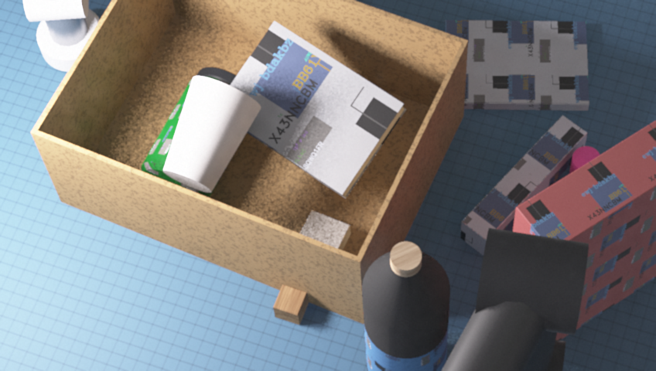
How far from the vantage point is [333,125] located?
177.5 centimetres

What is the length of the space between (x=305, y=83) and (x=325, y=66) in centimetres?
3.1

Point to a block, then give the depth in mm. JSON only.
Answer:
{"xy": [291, 304], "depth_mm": 1774}

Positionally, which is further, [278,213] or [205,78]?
[278,213]

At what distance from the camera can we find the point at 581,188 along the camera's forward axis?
60.66 inches

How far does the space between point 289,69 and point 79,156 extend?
0.260 metres

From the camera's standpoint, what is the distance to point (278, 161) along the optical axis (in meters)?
1.891

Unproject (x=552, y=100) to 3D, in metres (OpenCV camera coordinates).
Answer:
(0.273, -0.104, 1.899)

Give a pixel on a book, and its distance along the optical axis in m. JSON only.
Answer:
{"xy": [316, 109], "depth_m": 1.781}

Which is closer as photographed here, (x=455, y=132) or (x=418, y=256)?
(x=418, y=256)

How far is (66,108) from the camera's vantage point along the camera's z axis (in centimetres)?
178.5

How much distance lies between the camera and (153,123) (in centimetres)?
192.5

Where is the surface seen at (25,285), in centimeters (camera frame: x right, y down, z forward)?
(-35.5, 11.8, 183.4)

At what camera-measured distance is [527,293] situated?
1.324 metres

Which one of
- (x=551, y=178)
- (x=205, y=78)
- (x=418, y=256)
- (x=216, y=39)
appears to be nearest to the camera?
(x=418, y=256)

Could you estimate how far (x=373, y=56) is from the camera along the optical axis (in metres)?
1.873

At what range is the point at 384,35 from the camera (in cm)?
182.0

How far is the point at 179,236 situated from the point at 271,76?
0.696ft

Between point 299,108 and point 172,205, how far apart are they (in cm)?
18.5
